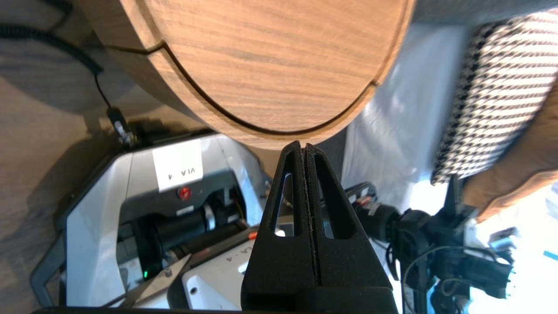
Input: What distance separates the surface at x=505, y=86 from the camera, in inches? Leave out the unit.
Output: 22.1
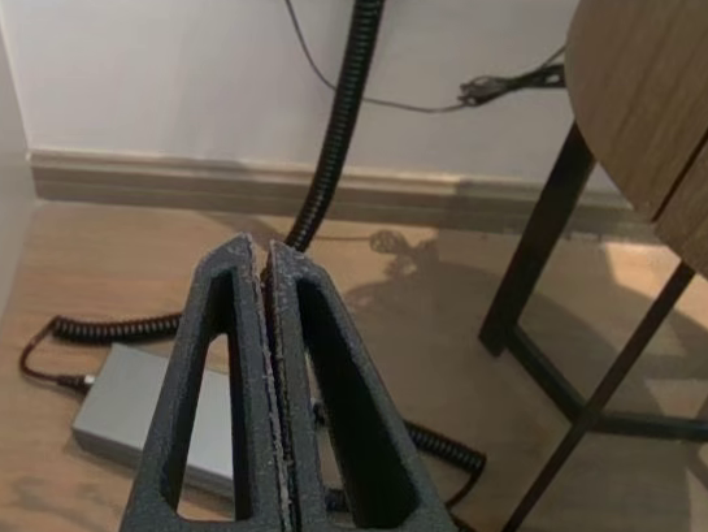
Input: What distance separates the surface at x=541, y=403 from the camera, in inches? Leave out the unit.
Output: 34.3
